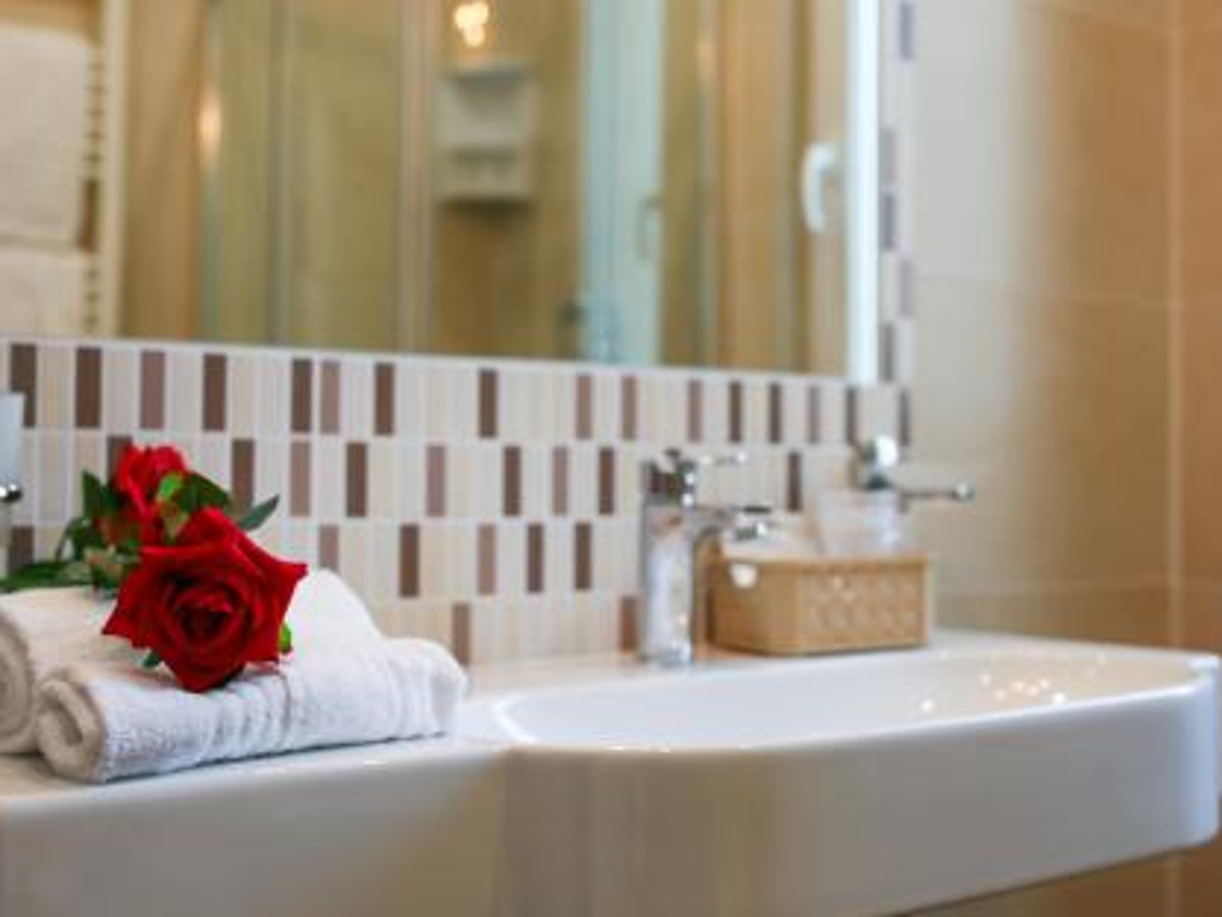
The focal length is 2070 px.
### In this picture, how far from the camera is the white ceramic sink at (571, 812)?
127.5 centimetres

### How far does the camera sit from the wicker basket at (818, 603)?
172.0 centimetres

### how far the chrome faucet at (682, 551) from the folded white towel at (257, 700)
53.6 centimetres

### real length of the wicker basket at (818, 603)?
18.3 centimetres

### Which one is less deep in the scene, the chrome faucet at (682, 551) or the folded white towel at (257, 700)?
the folded white towel

